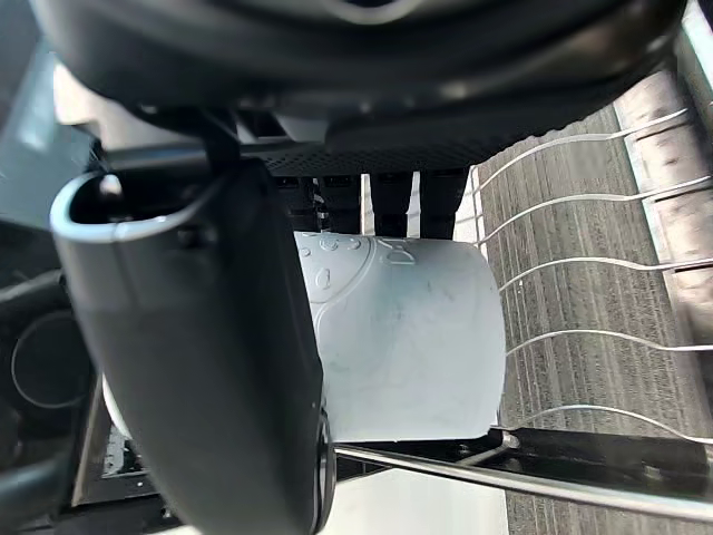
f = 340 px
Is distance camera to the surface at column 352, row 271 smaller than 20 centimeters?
Yep
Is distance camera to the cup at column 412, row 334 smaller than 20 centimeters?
Yep
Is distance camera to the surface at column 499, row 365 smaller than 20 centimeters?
Yep
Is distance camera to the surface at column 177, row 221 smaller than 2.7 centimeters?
Nope
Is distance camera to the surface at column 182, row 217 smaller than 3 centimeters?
Nope
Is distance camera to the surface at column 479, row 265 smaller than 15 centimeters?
Yep
